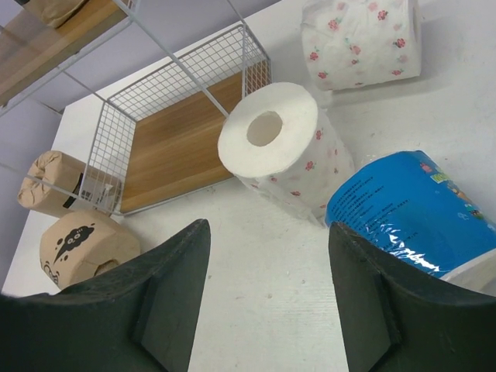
Operator: With respect to the camera, is the printed tan roll seen at (x=89, y=244) moved farther or closer when it's brought to the blue-wrapped paper towel roll seen at (x=399, y=203)?
A) closer
B) farther
Robot: A
Operator: To get the printed tan roll seen at (x=89, y=244) over to the white flowered roll seen at (x=283, y=151), would it have to go right or left in the image?
A) right
B) left
Robot: A
Operator: To head to the white flowered roll seen at (x=283, y=151), should the printed tan roll seen at (x=89, y=244) move down or up in the image?
A) up
B) down
Robot: A
Operator: Direction check: does moving the blue-wrapped paper towel roll seen at (x=399, y=203) to the white flowered roll seen at (x=283, y=151) mean going left or right in the image?
A) left
B) right
Robot: A
